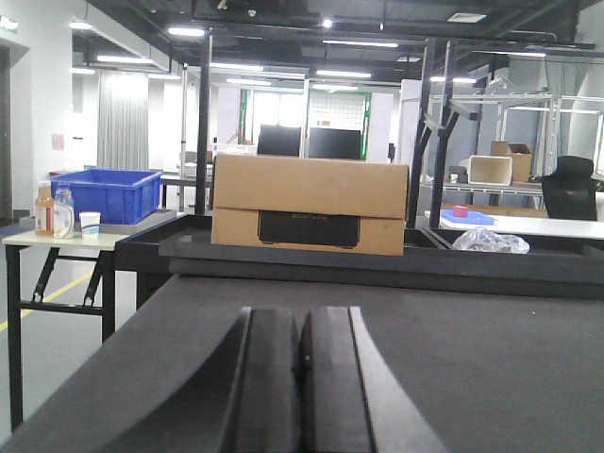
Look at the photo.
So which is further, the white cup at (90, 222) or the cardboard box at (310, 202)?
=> The white cup sits farther back.
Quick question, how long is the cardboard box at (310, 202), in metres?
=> Somewhere around 0.452 metres.
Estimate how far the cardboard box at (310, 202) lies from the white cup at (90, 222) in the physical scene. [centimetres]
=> About 92.7 centimetres.
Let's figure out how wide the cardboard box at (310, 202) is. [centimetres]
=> Roughly 22.6 centimetres.
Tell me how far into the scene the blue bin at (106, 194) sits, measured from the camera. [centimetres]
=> The depth is 172.4 centimetres.
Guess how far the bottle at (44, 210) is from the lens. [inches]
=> 64.8 inches, roughly.
